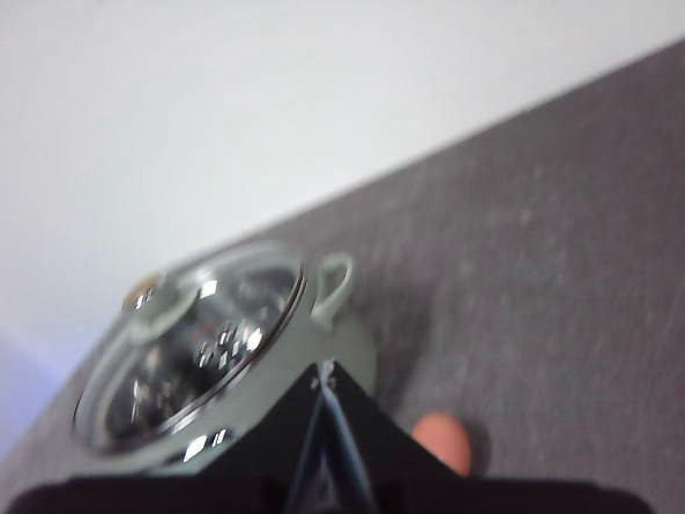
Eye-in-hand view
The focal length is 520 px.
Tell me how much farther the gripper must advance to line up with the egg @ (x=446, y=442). 0.165 metres from the fingertips.
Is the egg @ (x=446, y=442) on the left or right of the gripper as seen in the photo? Pretty sure it's right.
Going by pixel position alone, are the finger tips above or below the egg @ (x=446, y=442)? In the image, the finger tips are above the egg @ (x=446, y=442).
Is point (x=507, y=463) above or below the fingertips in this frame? In the frame, point (x=507, y=463) is below the fingertips.
